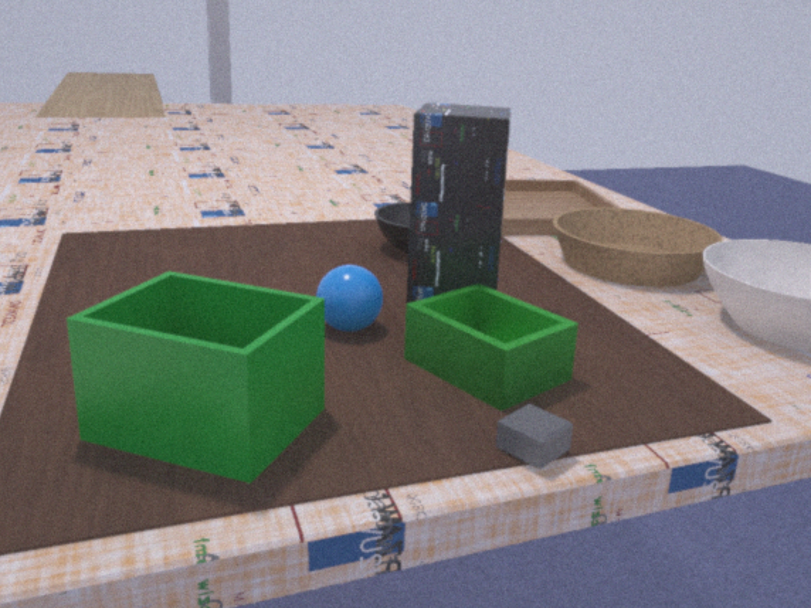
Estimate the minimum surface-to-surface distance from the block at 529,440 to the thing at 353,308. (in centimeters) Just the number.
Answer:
13.7
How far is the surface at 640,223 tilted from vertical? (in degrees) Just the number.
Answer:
22
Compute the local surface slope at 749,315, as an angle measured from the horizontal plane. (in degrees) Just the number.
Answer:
54
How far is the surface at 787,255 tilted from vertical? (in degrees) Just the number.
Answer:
25
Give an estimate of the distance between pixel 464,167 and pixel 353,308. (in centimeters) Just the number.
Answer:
11.1
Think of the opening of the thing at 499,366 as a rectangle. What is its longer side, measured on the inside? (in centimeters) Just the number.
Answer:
6.8
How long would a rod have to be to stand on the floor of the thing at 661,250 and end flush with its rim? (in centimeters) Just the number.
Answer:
3.0
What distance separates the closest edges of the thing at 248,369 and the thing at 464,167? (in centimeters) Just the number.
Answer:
12.2
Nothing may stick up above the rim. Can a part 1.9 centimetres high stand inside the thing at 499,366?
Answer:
yes
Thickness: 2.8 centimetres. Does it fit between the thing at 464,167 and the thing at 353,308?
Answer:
no
